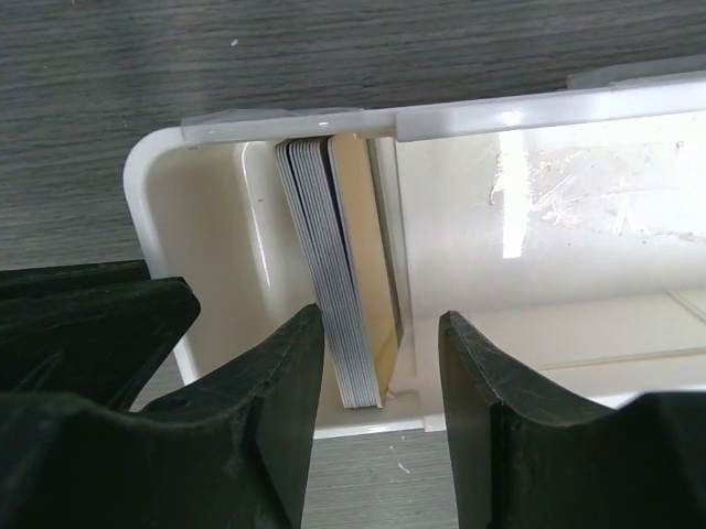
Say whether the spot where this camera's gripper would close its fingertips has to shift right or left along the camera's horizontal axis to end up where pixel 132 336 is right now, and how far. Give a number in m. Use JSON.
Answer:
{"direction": "left", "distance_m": 0.063}

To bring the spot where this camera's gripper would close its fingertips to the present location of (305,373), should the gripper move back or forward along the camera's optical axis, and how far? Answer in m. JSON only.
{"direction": "back", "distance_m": 0.040}

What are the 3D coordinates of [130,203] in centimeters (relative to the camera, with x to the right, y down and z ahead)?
(-5.7, -1.6, 12.8)

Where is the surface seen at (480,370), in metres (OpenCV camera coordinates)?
(0.025, 0.021, 0.092)

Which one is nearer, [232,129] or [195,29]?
[232,129]

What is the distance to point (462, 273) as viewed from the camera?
19.4 centimetres

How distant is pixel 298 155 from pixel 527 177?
0.10 meters

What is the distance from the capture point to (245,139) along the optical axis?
11.9 cm

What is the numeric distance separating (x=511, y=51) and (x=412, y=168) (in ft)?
0.18

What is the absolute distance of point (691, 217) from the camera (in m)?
0.18

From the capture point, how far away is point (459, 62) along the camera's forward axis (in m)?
0.17

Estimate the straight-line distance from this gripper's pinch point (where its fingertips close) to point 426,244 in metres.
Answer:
0.05

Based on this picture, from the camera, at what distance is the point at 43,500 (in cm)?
3.2

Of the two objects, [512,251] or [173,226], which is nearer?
[173,226]

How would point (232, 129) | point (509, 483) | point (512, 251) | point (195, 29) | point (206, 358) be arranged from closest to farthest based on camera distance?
point (509, 483), point (232, 129), point (206, 358), point (195, 29), point (512, 251)

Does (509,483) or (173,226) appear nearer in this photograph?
(509,483)

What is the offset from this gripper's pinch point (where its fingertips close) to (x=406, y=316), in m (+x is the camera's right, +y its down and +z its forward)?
(0.014, 0.005, 0.052)

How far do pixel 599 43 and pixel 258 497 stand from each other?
0.18 meters

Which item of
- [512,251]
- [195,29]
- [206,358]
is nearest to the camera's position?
[206,358]

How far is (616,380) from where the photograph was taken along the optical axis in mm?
153

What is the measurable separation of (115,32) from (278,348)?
0.437 feet

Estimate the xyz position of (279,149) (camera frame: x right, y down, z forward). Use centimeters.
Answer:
(-1.8, -2.9, 12.2)

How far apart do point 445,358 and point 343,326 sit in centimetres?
3.4

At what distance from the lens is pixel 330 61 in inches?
6.66

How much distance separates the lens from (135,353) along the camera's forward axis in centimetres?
12.3

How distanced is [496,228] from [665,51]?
87 mm

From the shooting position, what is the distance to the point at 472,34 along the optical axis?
163mm
